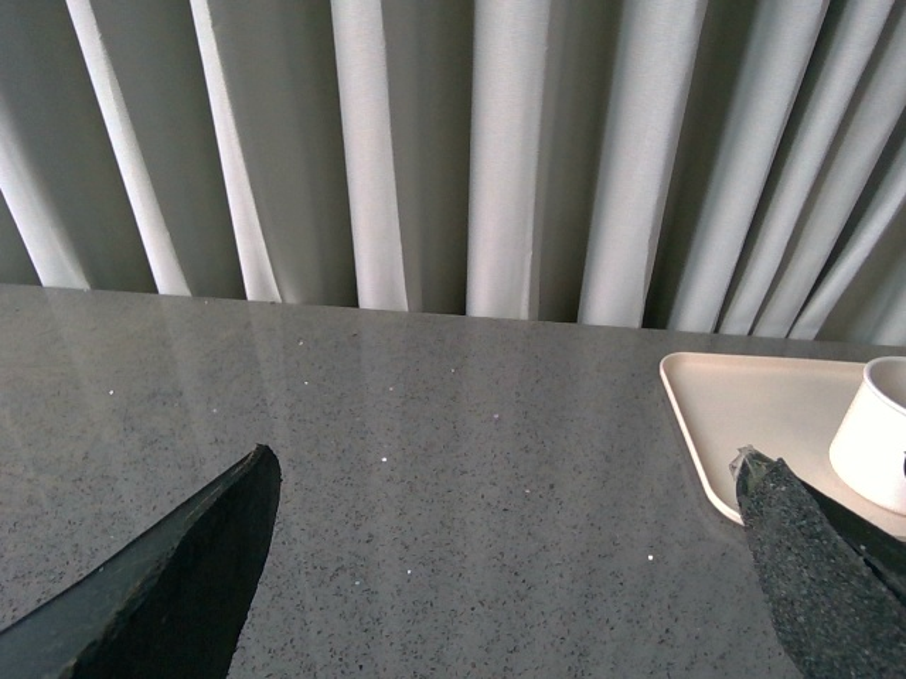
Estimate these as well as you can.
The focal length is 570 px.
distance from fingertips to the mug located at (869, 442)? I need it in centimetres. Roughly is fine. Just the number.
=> 41
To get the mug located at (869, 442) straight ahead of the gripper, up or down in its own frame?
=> down
